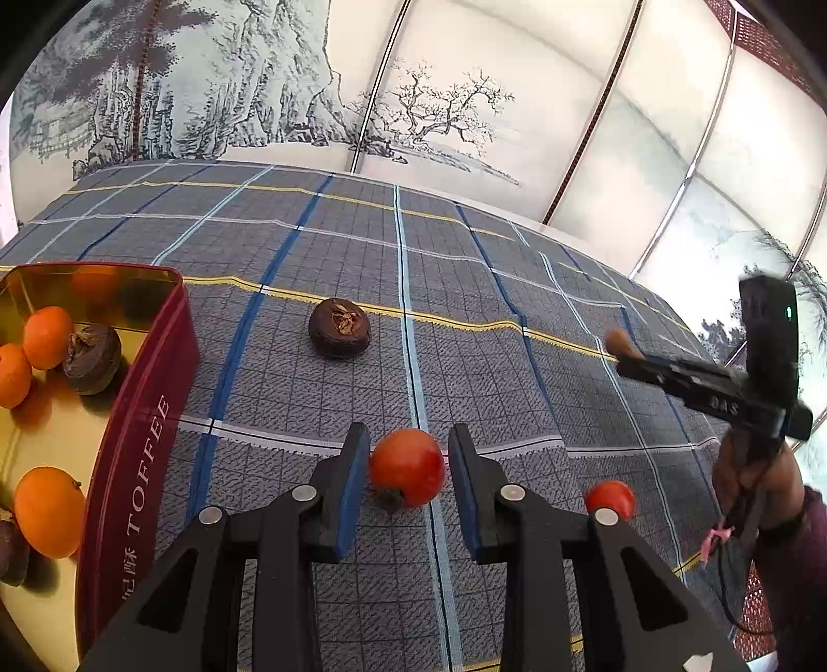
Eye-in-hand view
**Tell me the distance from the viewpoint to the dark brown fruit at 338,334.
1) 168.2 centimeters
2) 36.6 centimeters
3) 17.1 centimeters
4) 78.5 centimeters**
3

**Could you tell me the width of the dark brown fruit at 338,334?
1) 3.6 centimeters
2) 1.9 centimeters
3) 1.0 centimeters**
1

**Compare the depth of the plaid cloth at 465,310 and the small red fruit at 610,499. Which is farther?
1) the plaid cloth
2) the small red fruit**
1

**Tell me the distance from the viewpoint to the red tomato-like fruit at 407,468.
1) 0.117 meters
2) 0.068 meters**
1

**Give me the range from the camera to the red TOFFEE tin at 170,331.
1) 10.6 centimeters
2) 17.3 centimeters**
1

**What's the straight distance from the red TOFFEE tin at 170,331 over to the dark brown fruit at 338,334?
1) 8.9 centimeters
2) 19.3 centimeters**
1

